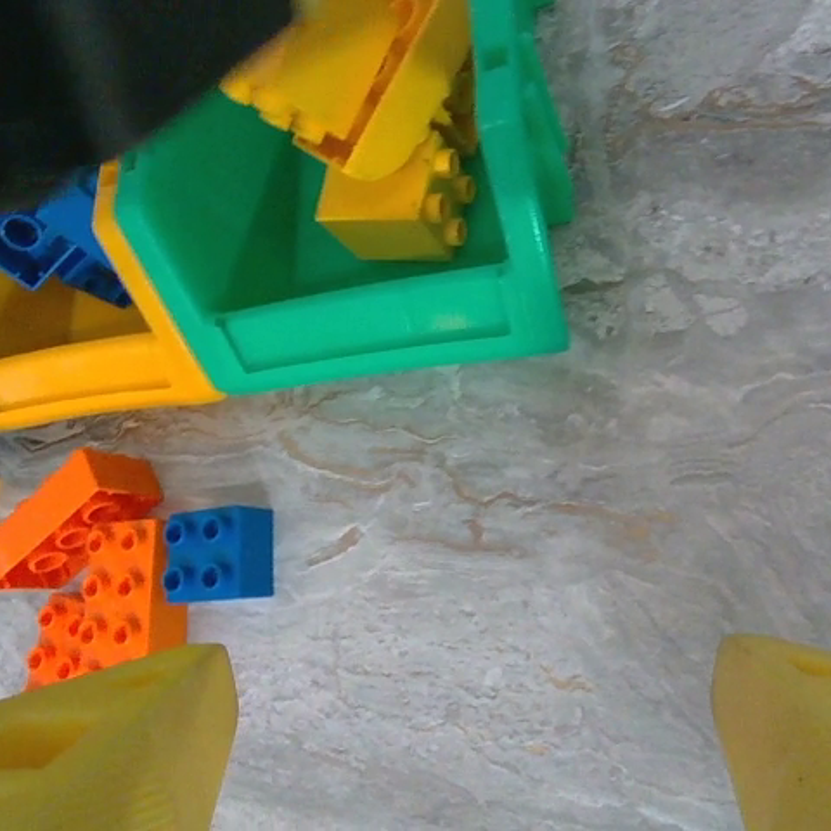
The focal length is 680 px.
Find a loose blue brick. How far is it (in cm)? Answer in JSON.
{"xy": [222, 551], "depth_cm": 23.0}
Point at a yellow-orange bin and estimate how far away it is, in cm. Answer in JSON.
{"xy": [66, 367], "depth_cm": 24.3}
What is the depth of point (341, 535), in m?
0.24
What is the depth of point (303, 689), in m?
0.23
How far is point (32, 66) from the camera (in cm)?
7.7
